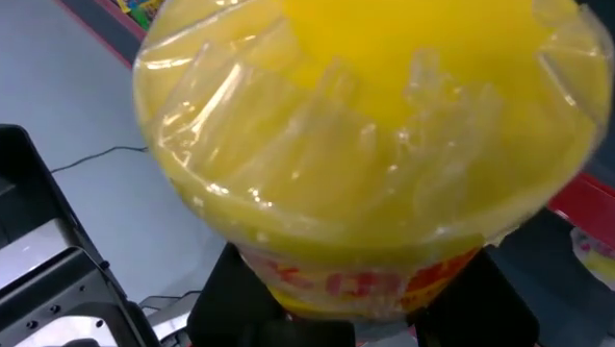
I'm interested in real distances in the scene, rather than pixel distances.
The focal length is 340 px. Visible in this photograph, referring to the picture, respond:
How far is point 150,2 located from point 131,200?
69.6 cm

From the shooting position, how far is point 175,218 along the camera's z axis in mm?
1233

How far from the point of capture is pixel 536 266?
1.988 feet

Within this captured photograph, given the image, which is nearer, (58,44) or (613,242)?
(613,242)

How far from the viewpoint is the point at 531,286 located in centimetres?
59.3

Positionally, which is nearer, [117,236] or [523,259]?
[523,259]

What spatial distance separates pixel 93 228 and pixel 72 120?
0.472 meters

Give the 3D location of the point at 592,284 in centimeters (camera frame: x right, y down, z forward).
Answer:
(49.3, 19.3, 58.2)

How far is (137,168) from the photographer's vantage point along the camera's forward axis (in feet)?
4.353

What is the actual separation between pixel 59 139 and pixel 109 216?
1.331ft

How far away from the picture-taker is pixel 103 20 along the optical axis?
1.394 metres

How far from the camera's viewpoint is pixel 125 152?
4.456ft

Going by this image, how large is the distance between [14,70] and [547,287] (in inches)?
78.71

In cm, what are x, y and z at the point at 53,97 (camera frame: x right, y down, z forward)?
(-105.5, -31.6, 143.7)

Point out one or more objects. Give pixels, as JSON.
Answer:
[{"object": "plastic-wrapped yellow lid", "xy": [378, 142]}]

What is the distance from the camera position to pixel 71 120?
1.402 metres

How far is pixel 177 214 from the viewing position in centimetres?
123.7

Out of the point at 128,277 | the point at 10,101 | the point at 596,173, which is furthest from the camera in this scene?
the point at 10,101
